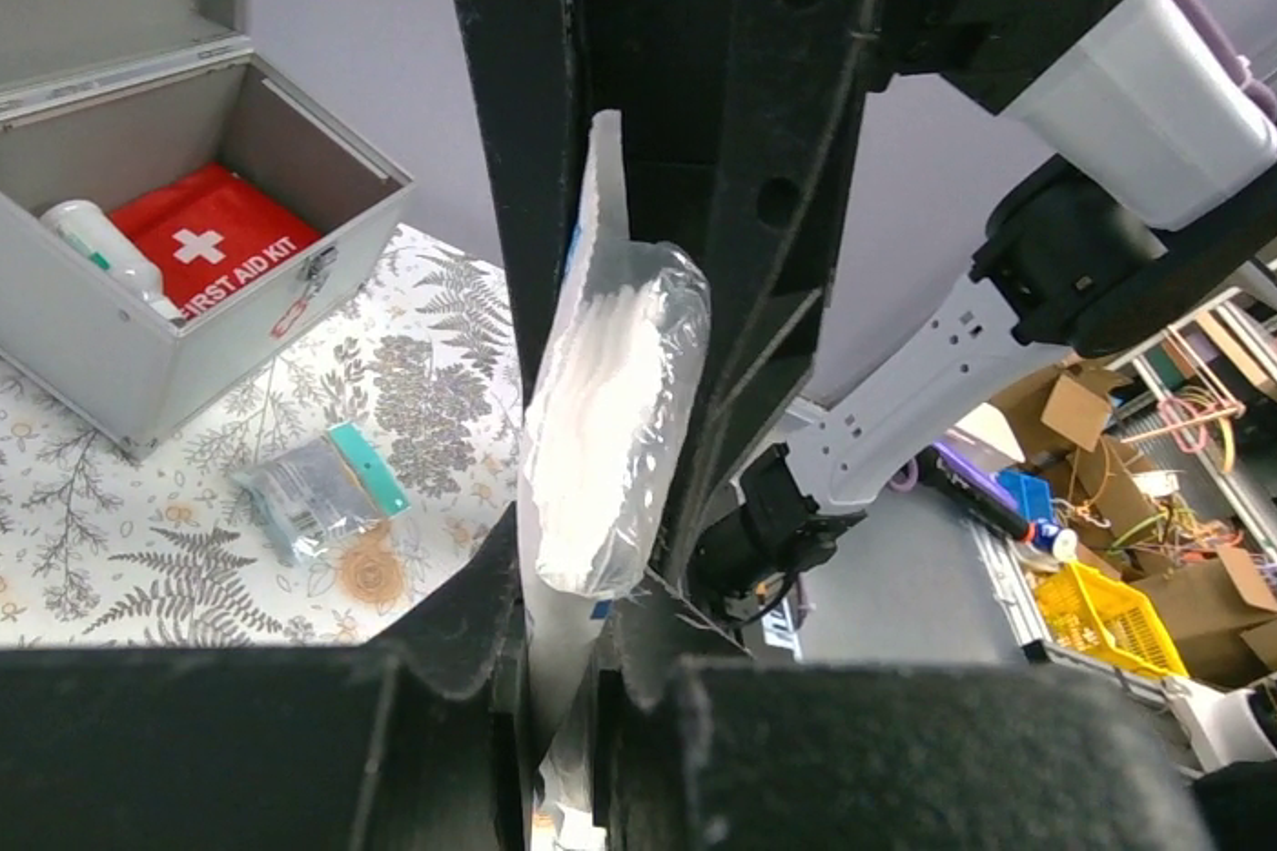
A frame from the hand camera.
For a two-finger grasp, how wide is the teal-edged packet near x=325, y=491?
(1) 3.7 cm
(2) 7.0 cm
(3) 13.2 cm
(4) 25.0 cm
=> 2
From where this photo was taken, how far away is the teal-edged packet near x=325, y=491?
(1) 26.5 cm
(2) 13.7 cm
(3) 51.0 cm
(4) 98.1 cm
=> 3
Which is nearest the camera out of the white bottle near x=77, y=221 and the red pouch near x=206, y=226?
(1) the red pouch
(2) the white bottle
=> 2
